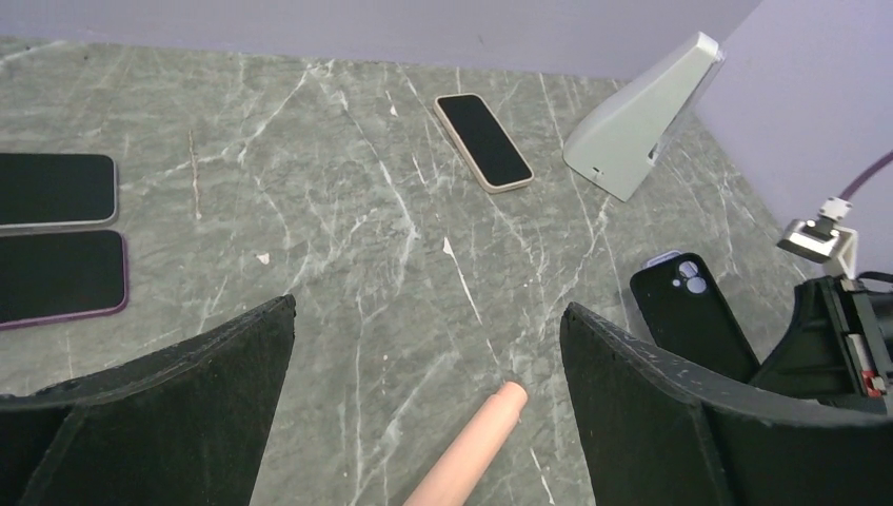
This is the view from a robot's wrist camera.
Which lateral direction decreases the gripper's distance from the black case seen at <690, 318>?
Right

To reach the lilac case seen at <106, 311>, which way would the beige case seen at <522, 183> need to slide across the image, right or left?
Left

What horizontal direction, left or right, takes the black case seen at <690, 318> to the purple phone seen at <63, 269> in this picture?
Left

